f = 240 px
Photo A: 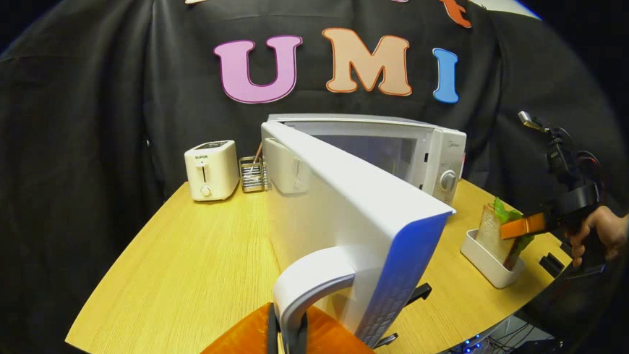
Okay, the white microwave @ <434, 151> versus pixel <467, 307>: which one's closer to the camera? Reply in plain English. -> Between pixel <467, 307> and the white microwave @ <434, 151>, the nearer to the camera turns out to be pixel <467, 307>.
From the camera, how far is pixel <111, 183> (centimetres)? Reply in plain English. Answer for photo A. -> The camera is separated from pixel <111, 183> by 52.2 centimetres.
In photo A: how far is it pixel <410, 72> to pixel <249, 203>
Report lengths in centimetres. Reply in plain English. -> The Euclidean distance from pixel <410, 72> to pixel <249, 203> measures 79.2 centimetres.
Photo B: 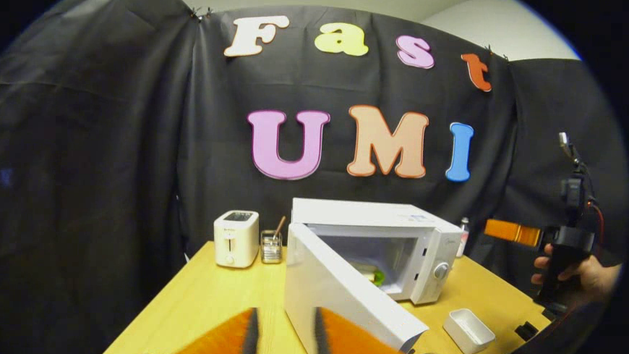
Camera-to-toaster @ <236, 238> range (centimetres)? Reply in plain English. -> The toaster @ <236, 238> sits 61.0 centimetres from the camera.
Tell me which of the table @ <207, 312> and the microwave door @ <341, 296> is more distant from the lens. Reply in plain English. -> Measured from the camera, the farther of the table @ <207, 312> and the microwave door @ <341, 296> is the table.
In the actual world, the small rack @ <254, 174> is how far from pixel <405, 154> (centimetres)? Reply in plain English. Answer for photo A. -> The small rack @ <254, 174> and pixel <405, 154> are 42.5 centimetres apart.
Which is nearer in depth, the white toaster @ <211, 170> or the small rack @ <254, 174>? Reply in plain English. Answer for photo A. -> Of the white toaster @ <211, 170> and the small rack @ <254, 174>, nearest the camera position is the white toaster.
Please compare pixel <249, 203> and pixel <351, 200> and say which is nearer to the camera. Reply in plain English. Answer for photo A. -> Of pixel <249, 203> and pixel <351, 200>, the one in front from the camera's view is pixel <351, 200>.
